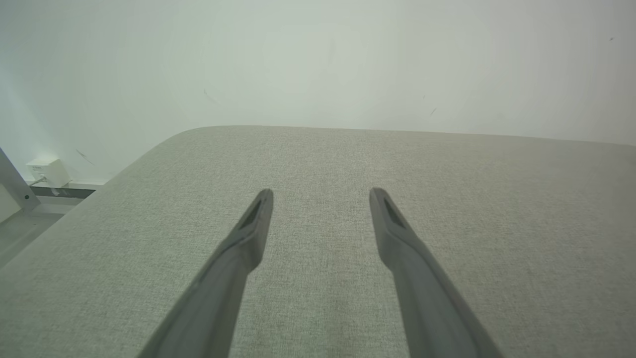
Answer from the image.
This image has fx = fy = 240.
Looking at this photo, what's the depth of the surface at column 292, row 171? [cm] A rough figure will do. 31
closer to camera: the surface at column 313, row 26 or the surface at column 71, row 214? surface at column 71, row 214
From this vantage point, how far off is the surface at column 352, row 46? [cm] A rough figure will do. 54
Please tell me the depth of the surface at column 278, row 85 as seen from the camera. [cm] A rough figure will do. 59
